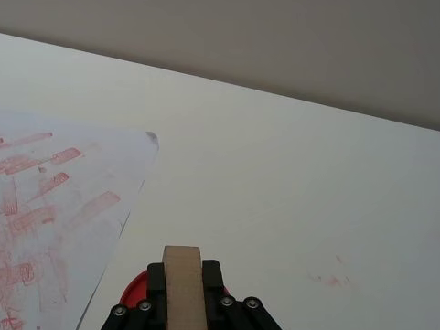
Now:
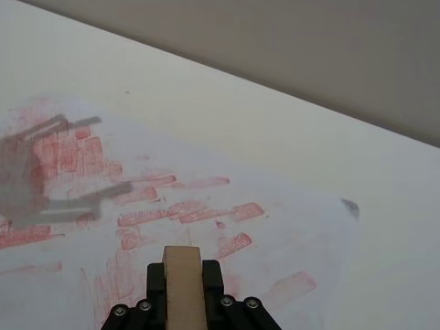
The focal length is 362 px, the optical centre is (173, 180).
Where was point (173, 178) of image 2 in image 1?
[0, 140]
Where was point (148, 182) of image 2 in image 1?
out of view
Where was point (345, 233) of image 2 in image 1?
[147, 157]
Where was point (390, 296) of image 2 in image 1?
[178, 196]
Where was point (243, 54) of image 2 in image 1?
[63, 24]
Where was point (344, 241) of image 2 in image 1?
[146, 163]
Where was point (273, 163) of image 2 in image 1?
[91, 113]
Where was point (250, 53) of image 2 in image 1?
[68, 23]
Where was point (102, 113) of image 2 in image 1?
out of view
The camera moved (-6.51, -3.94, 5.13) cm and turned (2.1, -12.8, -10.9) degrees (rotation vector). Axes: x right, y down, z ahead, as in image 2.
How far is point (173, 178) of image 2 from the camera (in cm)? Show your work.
In image 1: (0, 140)
Lens distortion: small
Corrected for the turn = (0, 140) rotated by (-2.1, 12.8, 10.9) degrees = (100, 134)
Disparity in x = 100 - 173 = -73 px
Pixels from centre = 100 - 173 = -73 px
Depth = (focal length · move right - pixels from centre · move ahead) / disparity = (362 · (-6.51) - (-73) · 5.13) / (-73) = (-2356.62 - (-374.49)) / (-73) = -1982.13 / (-73) = 27.2 cm
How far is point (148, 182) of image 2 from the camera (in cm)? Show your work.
In image 1: out of view, so can't triangulate
Estimated depth ≈ 26.1 cm
